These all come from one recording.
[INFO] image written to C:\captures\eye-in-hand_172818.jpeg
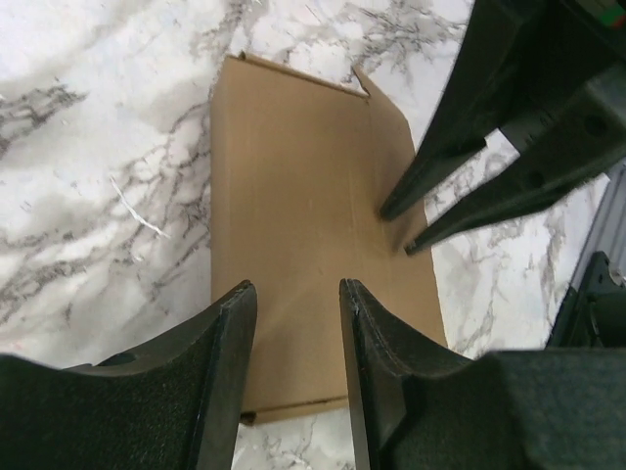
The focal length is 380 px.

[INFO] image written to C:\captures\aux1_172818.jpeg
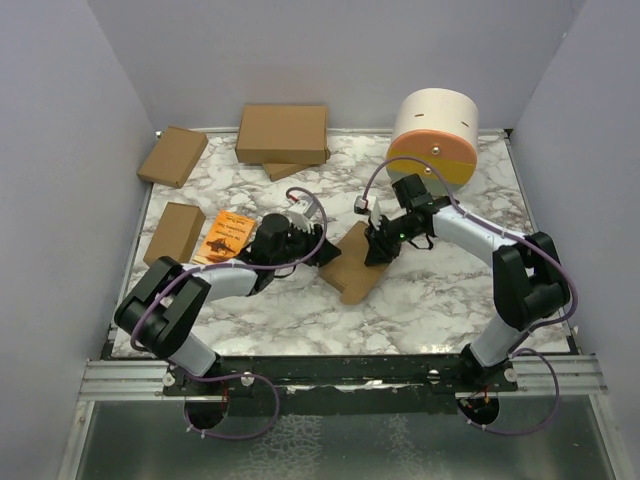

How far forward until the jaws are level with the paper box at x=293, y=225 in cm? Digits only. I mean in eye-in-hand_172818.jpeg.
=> 4.6
